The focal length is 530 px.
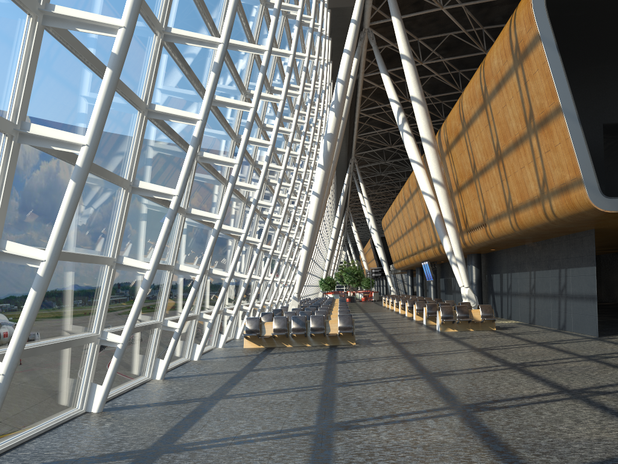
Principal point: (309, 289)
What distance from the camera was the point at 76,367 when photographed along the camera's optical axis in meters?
7.32

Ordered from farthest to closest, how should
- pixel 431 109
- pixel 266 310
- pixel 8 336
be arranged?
pixel 431 109, pixel 266 310, pixel 8 336

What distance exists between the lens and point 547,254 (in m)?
18.3

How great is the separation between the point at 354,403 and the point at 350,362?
164 inches

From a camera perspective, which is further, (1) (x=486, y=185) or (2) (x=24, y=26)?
(1) (x=486, y=185)

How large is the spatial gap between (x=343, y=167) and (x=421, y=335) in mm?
40643

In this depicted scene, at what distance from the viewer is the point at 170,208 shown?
7577 mm

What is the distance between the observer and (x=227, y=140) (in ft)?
41.1

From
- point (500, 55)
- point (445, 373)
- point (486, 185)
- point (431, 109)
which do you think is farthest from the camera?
point (431, 109)

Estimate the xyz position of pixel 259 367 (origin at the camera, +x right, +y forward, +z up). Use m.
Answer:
(-1.07, 11.57, -1.68)

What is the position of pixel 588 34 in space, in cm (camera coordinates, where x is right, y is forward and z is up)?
(762, 1449, 694)

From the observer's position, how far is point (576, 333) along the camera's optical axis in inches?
631

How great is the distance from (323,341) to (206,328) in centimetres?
379

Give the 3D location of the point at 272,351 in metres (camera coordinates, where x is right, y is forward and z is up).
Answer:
(-0.98, 14.27, -1.66)

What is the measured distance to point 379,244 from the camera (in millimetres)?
54632

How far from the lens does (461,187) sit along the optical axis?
20.5m

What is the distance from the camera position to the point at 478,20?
32702mm

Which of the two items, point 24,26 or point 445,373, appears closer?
point 24,26

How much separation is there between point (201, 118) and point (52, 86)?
2385 millimetres

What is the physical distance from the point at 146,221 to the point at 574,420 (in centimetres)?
682

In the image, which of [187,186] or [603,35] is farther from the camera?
[603,35]

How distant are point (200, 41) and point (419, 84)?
15.4 meters

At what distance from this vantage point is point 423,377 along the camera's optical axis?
9.50 metres
